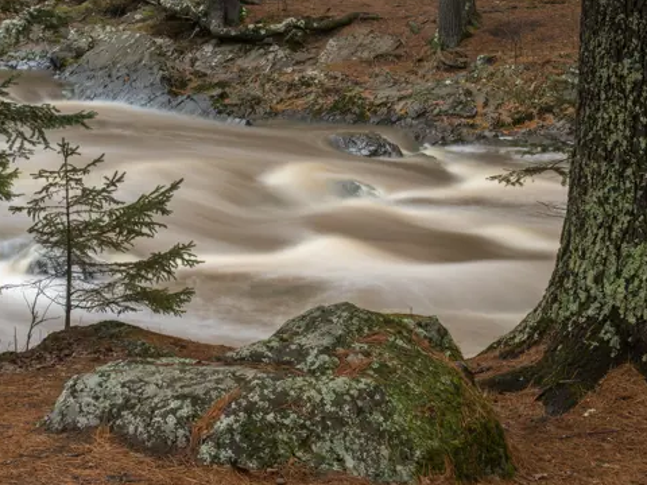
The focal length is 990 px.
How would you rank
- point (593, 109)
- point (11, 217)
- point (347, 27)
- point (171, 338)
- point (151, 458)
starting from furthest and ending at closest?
point (347, 27) > point (11, 217) > point (171, 338) > point (593, 109) > point (151, 458)

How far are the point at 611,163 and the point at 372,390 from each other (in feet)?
7.63

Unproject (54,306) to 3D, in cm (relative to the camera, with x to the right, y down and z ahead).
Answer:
(-272, 65, 1018)

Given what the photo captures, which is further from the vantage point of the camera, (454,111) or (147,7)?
(147,7)

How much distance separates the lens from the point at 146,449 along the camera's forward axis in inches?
161

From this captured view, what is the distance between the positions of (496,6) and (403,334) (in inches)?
842

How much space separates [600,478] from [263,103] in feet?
52.7

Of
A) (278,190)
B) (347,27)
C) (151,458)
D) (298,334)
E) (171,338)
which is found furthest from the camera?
(347,27)

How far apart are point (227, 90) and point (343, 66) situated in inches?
105

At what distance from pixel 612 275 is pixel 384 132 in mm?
12893

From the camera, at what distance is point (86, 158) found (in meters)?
15.5

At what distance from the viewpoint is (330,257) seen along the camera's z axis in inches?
467

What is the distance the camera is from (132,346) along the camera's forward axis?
7190 millimetres

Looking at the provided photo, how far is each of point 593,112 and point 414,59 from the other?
1593cm

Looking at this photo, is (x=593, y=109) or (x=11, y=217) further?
(x=11, y=217)

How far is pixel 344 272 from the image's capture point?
37.0ft

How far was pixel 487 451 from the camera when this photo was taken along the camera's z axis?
4.36 meters

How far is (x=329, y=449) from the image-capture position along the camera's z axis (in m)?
3.99

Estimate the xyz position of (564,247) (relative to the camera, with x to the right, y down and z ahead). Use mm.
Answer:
(1480, 30, 6048)

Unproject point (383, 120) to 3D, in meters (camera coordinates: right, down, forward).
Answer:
(1.16, -2.35, 19.03)

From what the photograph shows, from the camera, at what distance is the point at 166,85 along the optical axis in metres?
20.8

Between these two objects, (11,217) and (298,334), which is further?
(11,217)

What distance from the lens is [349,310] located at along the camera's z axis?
16.2 ft
